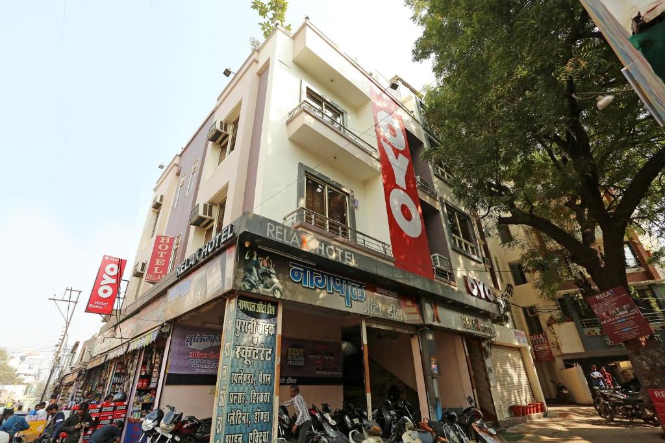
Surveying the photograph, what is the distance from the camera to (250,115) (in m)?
10.4

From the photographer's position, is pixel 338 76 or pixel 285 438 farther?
pixel 338 76

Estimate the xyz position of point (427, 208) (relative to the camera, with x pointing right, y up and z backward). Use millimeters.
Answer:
(4048, 553, -13352)

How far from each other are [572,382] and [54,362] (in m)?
43.7

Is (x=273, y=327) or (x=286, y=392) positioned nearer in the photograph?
(x=273, y=327)

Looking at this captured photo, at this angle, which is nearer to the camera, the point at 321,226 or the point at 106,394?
the point at 321,226

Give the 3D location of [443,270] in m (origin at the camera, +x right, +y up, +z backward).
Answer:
(4.15, -1.82, -11.70)

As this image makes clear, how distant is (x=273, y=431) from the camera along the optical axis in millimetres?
5859

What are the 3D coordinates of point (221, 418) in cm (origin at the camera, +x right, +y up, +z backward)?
(-190, -335, -534)

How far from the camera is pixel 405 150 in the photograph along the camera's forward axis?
13406mm

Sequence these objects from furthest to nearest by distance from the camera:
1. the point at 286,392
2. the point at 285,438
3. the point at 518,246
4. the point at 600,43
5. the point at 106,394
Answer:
the point at 518,246, the point at 106,394, the point at 286,392, the point at 600,43, the point at 285,438

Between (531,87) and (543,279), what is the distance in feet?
28.2

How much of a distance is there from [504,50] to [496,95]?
1.34m

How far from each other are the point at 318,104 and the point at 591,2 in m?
8.61

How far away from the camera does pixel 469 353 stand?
12539mm

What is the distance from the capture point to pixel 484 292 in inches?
529

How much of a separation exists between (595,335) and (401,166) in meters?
16.2

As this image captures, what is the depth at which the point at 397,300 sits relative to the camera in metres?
9.34

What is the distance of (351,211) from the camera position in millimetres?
10211

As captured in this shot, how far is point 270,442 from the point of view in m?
5.72

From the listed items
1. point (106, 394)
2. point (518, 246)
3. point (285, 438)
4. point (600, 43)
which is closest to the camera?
point (285, 438)

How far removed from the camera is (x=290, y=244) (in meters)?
6.73

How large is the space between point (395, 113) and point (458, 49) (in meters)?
3.96
